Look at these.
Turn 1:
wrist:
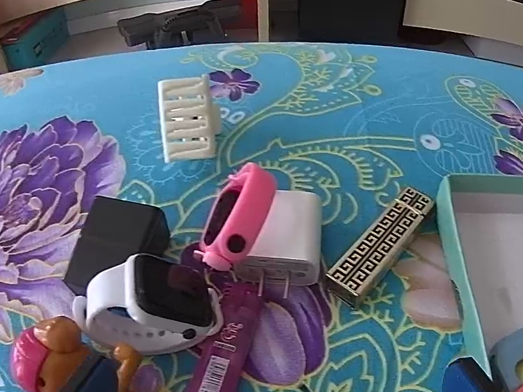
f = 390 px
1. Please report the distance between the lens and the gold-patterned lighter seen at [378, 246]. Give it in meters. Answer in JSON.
{"result_m": 0.197}
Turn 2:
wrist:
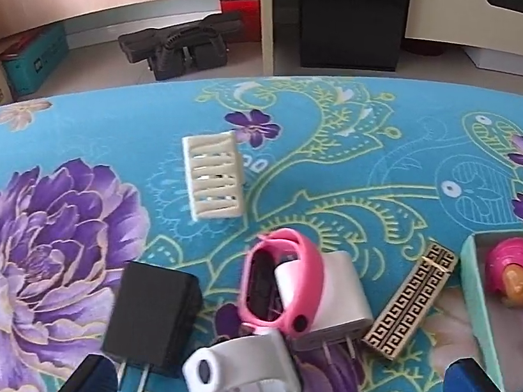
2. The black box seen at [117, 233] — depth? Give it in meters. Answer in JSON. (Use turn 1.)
{"result_m": 0.184}
